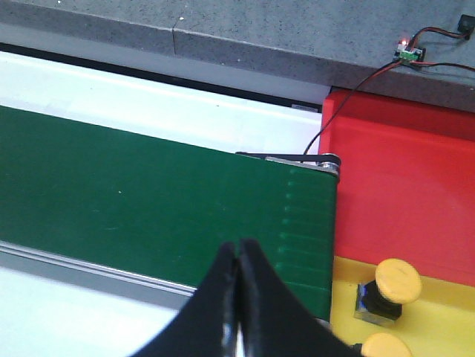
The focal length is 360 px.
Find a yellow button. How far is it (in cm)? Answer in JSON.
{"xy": [398, 280], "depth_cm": 30.6}
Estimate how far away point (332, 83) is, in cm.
48.3
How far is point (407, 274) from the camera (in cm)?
30.9
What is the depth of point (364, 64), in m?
0.455
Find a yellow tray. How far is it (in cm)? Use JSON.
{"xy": [436, 325], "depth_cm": 35.8}
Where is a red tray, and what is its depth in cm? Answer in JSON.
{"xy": [406, 204], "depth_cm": 44.3}
